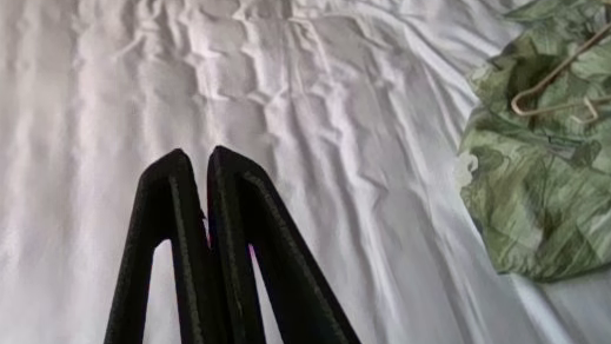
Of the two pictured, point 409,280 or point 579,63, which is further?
point 579,63

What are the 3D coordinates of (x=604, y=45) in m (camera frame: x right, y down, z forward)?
(0.281, -0.122, 0.823)

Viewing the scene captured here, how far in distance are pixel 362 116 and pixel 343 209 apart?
0.127 metres

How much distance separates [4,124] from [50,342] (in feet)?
0.866

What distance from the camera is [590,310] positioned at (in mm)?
644

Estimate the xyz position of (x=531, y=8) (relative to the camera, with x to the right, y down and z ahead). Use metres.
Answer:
(0.237, -0.177, 0.909)

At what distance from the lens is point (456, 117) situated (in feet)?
2.603

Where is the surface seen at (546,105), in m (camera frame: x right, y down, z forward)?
(0.218, -0.061, 0.780)

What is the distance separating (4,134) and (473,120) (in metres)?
0.445

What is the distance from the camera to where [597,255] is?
2.175 ft

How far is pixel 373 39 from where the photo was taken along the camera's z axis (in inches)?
34.19

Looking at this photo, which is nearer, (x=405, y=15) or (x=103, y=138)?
(x=103, y=138)

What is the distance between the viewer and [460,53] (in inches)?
33.97

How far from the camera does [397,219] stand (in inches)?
27.17

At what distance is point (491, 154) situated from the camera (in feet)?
2.322

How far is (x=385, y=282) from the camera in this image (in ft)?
2.101

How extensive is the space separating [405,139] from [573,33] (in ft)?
0.722

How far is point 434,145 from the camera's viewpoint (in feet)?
2.499

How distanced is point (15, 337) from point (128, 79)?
1.074ft

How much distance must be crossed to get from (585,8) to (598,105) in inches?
6.29

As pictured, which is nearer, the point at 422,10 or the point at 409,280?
the point at 409,280
